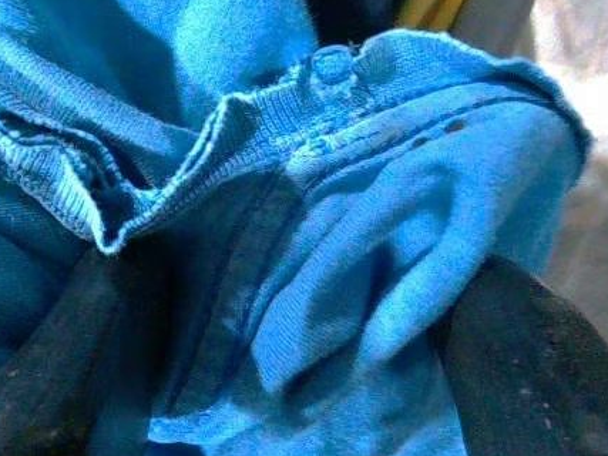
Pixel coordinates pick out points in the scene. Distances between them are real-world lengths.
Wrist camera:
What is the direct line distance between pixel 269,285 and pixel 88,36? A rough figure will do. Spell it out. Five centimetres.
How far away from the viewer does pixel 322,213 sit? A rough figure will do. Spell it out. Nine centimetres.
Measure how far pixel 322,213 and pixel 497,146 are from each other. A rough figure will do. Spell it out. Three centimetres.
Estimate depth: pixel 497,146. A rough figure will do. Spell it out. Nine centimetres.
Quick sanity check: pixel 389,315 more than 6 centimetres out from the camera? Yep.
Pixel 476,136 to pixel 389,315, how far? A rough figure will do. Spell it out. Three centimetres.
Please report the distance between the lens and pixel 322,354. A rough figure will do. Spell it out. Nine centimetres.
